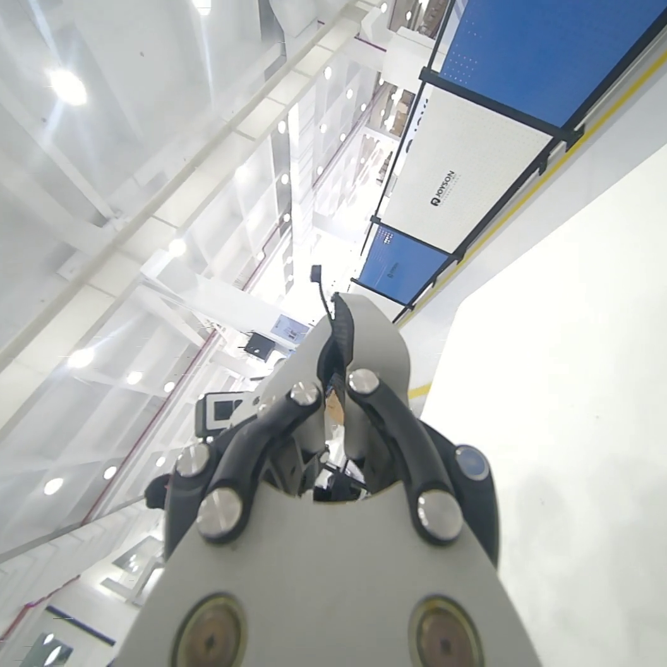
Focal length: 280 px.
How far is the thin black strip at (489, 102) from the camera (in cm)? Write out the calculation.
True span ≈ 103.4 cm
Edge pixels: (421, 73), (572, 138)
Apparent span = √((572 − 421)² + (138 − 73)²) = 164 px
Depth = focal length × true span ÷ apparent span = 280 × 103.4 ÷ 164 = 176.5 cm
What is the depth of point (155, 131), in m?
3.05
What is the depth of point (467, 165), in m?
2.09
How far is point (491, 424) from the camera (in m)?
0.39
